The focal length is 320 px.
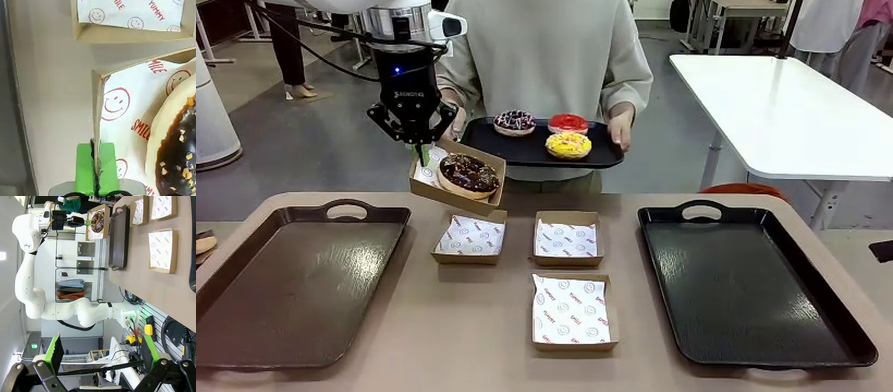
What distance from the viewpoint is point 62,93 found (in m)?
0.396

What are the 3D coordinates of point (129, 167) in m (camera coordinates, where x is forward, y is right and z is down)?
(0.173, 0.017, 0.038)

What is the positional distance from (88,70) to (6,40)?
10.4cm

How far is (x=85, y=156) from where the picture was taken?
13.5 centimetres

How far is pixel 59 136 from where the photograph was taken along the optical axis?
0.421m

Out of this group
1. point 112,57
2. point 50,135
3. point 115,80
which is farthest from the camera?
point 50,135

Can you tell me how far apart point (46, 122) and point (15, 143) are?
0.179 ft

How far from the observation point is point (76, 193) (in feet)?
0.354

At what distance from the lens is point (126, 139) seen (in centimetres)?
16.5

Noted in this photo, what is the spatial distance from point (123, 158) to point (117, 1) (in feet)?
0.751

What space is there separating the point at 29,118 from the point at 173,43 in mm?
203

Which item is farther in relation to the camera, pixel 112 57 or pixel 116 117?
pixel 112 57

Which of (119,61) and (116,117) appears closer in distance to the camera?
(116,117)

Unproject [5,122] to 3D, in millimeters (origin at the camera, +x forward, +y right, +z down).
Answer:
(408, -120, 33)

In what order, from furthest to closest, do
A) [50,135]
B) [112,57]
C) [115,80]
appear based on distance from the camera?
[50,135], [112,57], [115,80]

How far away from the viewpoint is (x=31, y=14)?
0.354 meters

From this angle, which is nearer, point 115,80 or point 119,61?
point 115,80

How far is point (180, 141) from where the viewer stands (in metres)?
0.160

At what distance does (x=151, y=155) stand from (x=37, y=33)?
0.801ft

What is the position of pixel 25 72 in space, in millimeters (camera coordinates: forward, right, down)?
(384, -88, -30)

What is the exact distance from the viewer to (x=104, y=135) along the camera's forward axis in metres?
0.159

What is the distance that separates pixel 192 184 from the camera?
169 mm

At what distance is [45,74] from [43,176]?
15.5cm
